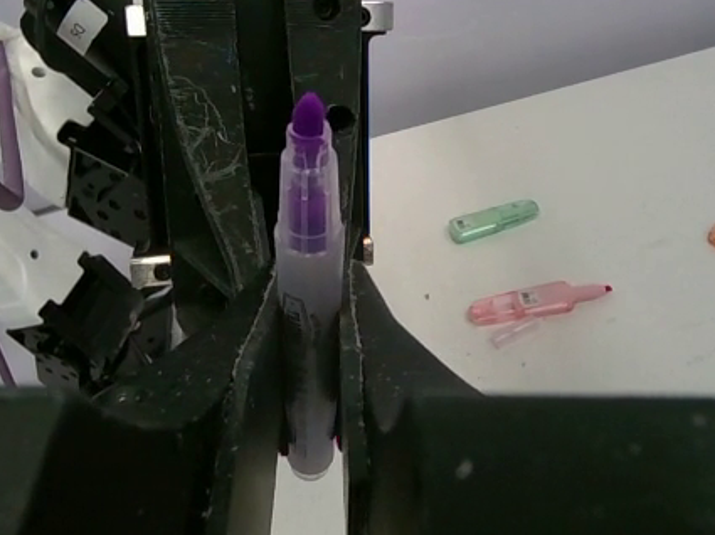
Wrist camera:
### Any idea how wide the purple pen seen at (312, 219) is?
1.1 cm

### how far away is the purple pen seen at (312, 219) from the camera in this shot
10.1 cm

